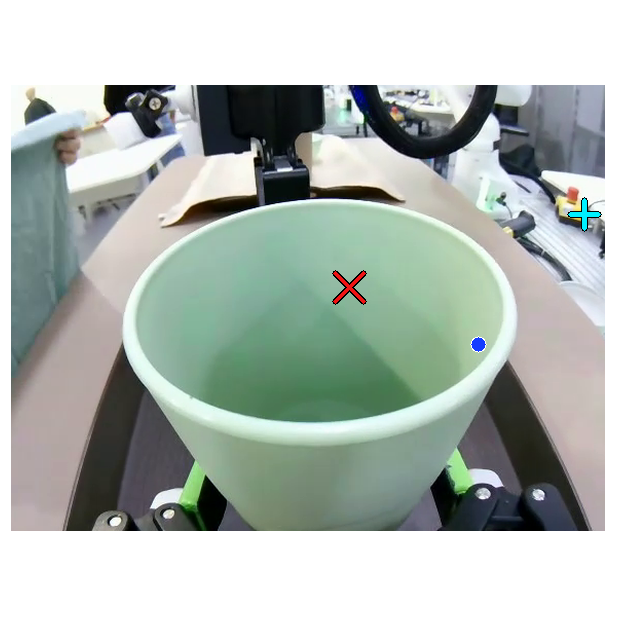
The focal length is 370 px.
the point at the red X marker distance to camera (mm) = 118
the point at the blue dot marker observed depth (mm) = 82
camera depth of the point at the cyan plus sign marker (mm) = 815
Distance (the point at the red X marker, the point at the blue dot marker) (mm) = 47
